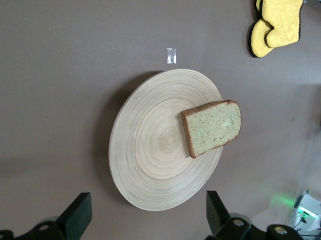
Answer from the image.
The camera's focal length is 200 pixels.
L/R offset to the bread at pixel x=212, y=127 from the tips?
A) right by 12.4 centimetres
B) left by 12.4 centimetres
A)
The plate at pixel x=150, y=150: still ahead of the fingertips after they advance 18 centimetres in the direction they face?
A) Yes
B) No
A)
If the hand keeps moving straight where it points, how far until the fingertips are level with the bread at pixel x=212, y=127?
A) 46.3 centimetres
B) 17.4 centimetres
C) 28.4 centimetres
C)
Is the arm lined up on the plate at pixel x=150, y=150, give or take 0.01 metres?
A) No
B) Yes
A)
